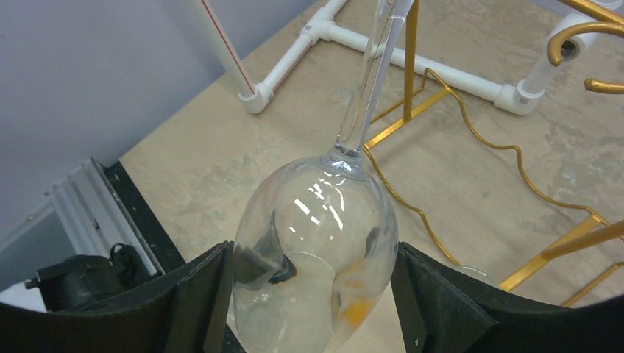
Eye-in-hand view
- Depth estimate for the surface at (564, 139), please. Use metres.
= 0.435
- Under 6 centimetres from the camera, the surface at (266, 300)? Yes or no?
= No
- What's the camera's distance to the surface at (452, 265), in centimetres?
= 39.9
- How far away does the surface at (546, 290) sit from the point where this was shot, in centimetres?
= 37.0
